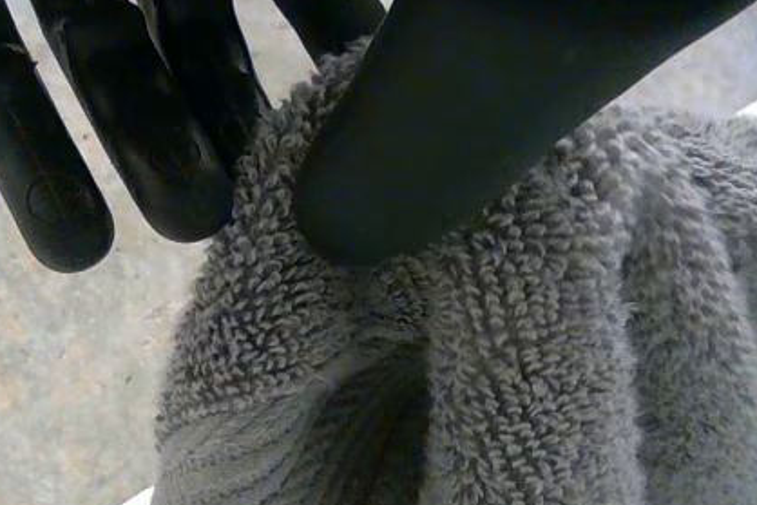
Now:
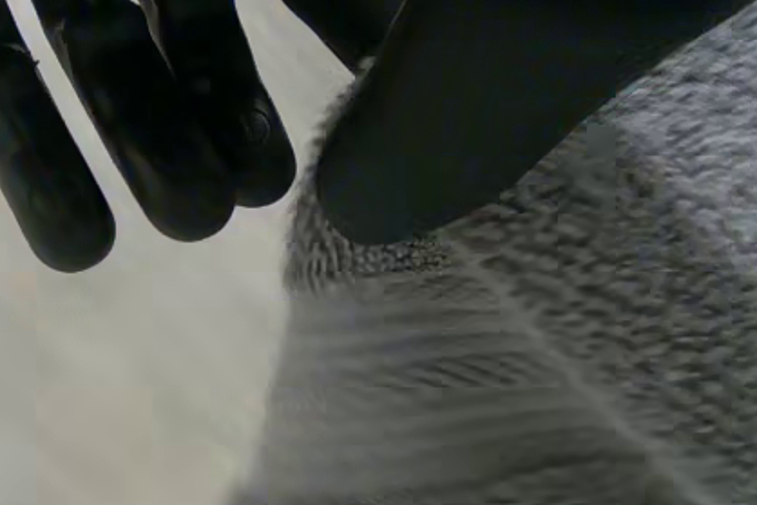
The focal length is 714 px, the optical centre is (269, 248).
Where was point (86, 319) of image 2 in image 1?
out of view
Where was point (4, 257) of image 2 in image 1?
out of view
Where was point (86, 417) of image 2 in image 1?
out of view
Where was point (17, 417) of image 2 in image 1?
out of view
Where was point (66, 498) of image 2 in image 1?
out of view
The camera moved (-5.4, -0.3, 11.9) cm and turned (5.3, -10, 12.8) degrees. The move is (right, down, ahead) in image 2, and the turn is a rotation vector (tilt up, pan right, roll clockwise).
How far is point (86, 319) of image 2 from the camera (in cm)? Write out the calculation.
In image 1: out of view, so can't triangulate
Depth ≈ 54.1 cm
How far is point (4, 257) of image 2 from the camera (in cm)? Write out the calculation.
In image 1: out of view, so can't triangulate
Depth ≈ 54.0 cm
